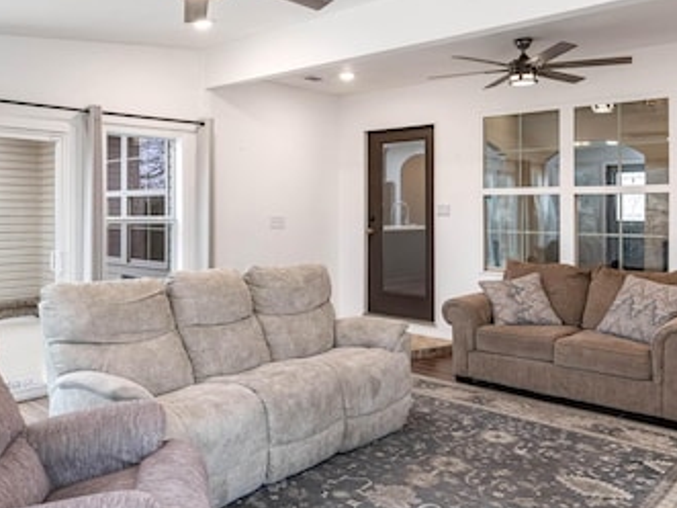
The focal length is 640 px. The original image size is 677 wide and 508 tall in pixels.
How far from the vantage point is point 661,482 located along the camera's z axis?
11.6 ft

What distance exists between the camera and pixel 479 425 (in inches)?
168

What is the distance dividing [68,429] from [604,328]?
13.0 ft

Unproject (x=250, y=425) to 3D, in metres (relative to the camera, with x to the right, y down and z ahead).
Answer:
(-0.43, 0.80, 3.03)

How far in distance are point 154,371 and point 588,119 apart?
14.1 feet

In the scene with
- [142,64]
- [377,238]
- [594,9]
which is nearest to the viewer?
[594,9]

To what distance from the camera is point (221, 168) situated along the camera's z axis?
5721 mm

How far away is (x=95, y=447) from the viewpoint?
2.23 meters

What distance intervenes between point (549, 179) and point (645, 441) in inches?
101

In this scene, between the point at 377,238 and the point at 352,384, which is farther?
the point at 377,238

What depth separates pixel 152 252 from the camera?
5.54 m

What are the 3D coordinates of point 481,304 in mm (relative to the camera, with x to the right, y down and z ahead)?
(1112, 387, 5335)

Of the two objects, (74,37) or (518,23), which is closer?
(518,23)

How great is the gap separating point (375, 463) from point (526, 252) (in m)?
3.19

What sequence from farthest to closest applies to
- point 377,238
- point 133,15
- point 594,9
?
point 377,238 > point 133,15 > point 594,9

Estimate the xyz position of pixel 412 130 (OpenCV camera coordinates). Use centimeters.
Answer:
(74, -130, 675)

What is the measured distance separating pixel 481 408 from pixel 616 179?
7.72 feet

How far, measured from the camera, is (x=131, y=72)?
16.2 ft

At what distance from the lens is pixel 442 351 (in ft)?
20.5

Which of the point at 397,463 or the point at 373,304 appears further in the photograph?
the point at 373,304

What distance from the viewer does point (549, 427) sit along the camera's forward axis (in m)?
4.29

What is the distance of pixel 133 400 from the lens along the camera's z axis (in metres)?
2.55

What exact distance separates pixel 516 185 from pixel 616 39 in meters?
1.53
